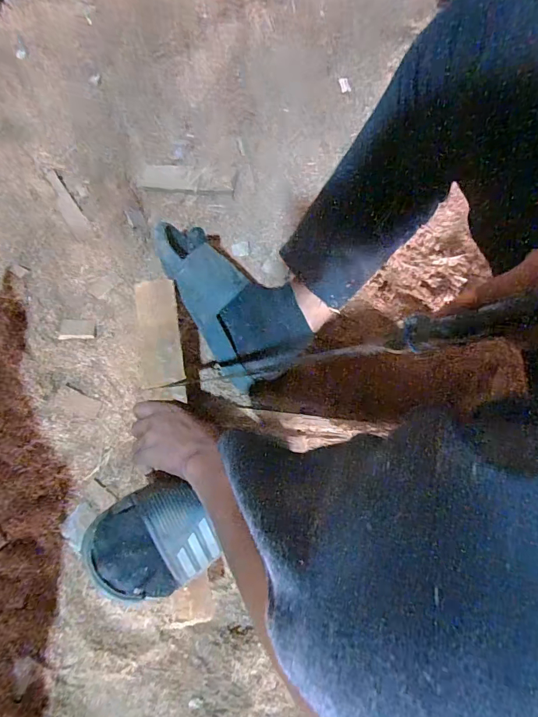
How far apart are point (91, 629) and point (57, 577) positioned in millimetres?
87

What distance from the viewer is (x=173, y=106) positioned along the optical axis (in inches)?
29.56

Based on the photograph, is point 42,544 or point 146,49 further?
point 146,49

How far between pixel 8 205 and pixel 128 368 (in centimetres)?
38.1

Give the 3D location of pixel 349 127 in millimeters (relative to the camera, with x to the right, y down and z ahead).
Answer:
(144, -411, 739)

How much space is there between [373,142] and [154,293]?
0.314 meters

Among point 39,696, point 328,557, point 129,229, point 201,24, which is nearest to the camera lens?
point 328,557

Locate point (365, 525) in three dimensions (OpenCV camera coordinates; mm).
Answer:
(48, 84, 208)

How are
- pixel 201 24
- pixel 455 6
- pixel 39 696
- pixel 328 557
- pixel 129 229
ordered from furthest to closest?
pixel 201 24 > pixel 129 229 > pixel 39 696 > pixel 455 6 > pixel 328 557

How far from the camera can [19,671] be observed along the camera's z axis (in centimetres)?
54.3

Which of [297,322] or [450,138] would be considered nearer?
[450,138]

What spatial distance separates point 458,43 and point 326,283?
27.1 centimetres

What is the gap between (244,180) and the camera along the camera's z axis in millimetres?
714

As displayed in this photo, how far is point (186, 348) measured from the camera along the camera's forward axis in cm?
59.8

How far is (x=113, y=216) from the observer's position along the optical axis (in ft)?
2.297

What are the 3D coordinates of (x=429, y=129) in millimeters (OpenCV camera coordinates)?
(175, -250, 452)

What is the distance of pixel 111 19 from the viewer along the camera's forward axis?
2.530 feet

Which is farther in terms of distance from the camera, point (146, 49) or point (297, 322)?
point (146, 49)

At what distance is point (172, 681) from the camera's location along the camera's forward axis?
0.542m

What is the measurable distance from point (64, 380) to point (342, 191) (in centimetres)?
47.6

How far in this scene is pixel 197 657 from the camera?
54.9cm

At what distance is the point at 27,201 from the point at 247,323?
18.37 inches

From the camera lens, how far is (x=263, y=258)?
2.194ft
